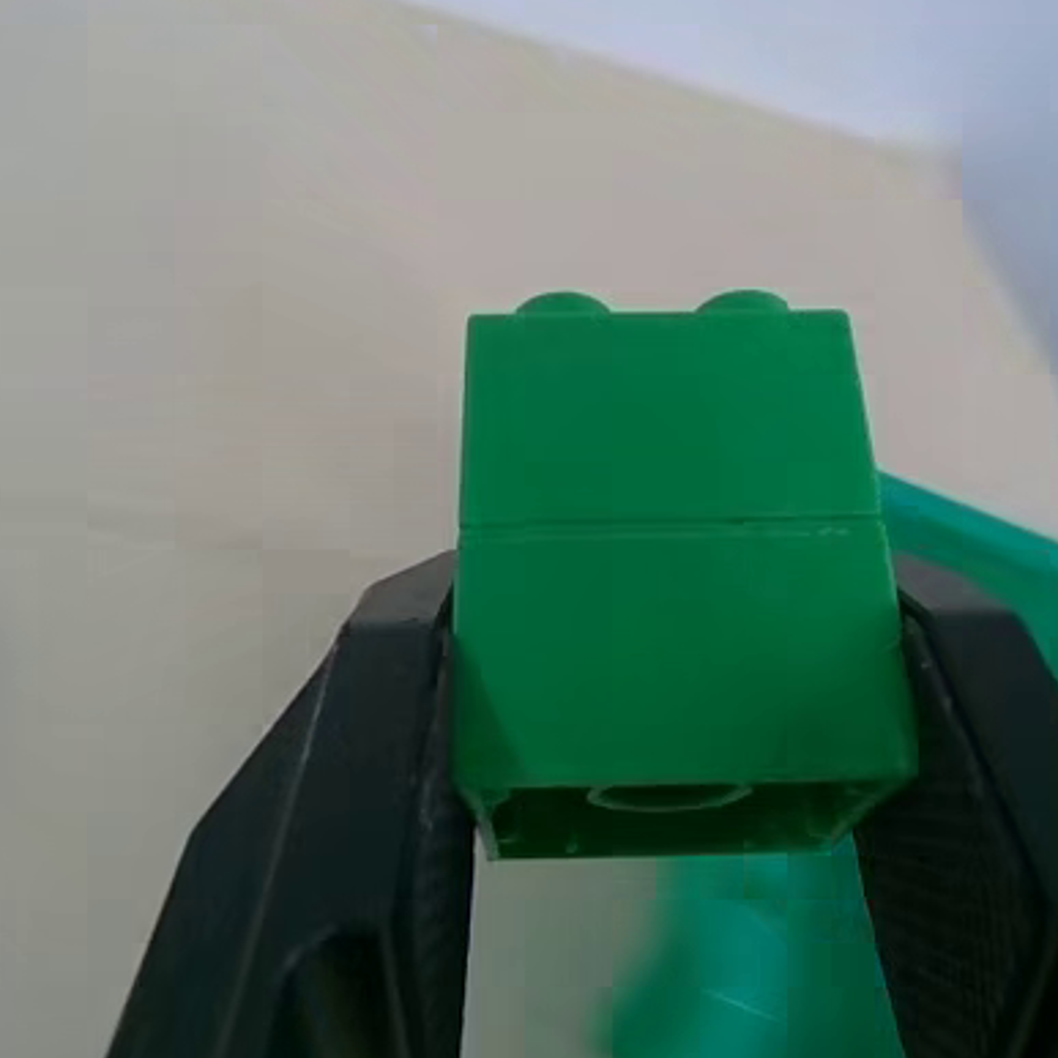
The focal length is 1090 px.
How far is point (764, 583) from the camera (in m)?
0.077
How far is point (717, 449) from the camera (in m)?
0.082
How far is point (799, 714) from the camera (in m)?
0.073
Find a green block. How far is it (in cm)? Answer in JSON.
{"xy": [668, 586], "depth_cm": 7.7}
